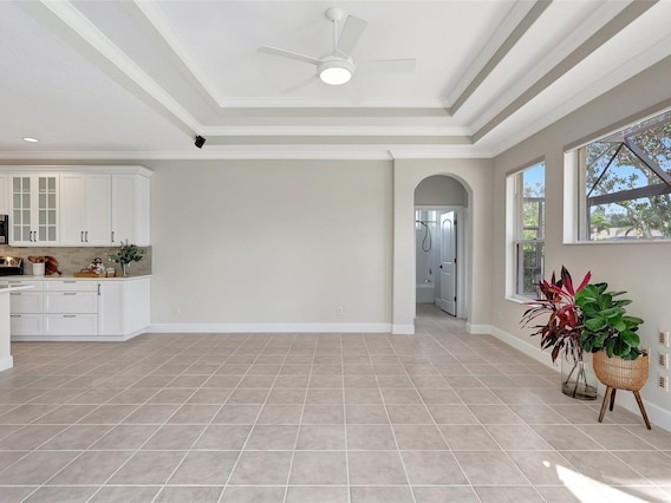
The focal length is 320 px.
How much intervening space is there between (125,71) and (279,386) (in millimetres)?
3201

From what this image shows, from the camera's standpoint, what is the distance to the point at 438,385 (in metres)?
3.07

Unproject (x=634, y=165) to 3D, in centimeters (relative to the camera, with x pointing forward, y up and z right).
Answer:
(267, 72, 251)

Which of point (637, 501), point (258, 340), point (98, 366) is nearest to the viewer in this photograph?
point (637, 501)

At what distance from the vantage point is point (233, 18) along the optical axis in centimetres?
259

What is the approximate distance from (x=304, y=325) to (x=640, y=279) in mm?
3921

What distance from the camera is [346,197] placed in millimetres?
4986

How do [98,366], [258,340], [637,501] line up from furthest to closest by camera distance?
[258,340], [98,366], [637,501]

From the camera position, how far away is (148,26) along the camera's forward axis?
251 centimetres

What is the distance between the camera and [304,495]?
67.0 inches

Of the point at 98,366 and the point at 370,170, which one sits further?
the point at 370,170

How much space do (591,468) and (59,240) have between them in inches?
252

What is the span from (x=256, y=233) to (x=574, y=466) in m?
4.37

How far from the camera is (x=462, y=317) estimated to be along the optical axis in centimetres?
599

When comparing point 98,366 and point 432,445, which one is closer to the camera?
point 432,445

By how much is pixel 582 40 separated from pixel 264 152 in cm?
387

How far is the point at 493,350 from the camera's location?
13.5 feet

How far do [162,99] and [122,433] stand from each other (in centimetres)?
321

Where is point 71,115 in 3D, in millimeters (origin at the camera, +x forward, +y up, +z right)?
(3489, 1470, -2841)

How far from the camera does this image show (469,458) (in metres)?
2.00

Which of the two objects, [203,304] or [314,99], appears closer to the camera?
[314,99]

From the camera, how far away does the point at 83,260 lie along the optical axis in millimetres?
5001

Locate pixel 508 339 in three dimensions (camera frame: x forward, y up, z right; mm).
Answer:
(4380, -1206, 2375)
